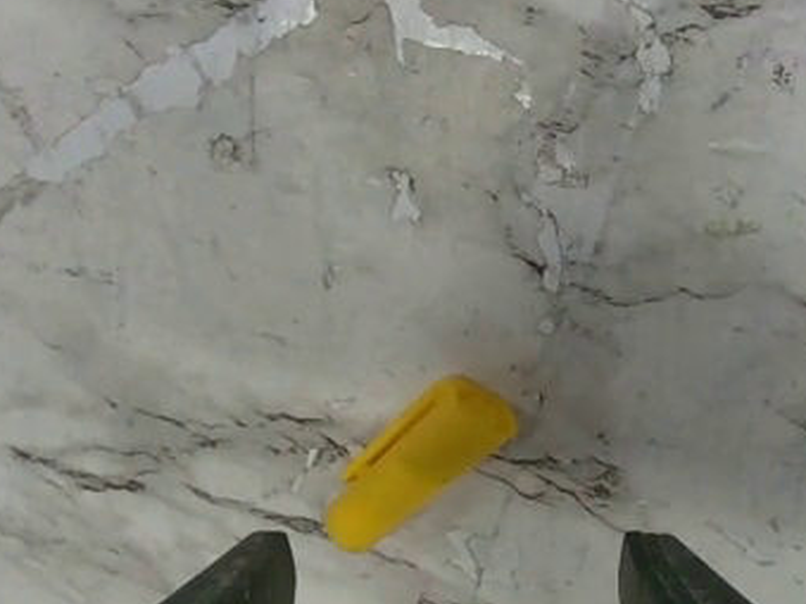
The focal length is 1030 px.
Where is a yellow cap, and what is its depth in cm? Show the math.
Location: (452, 429)
Endpoints: (388, 431), (436, 493)
Size in pixels = √((436 - 388)² + (493 - 431)²) = 78 px
Real size ≈ 1.3 cm
Distance from the camera = focal length · real size / size in pixels = 1030 · 1.3 / 78 = 17.2 cm
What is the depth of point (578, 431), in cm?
17.2
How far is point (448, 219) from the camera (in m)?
0.159
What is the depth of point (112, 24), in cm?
15.8
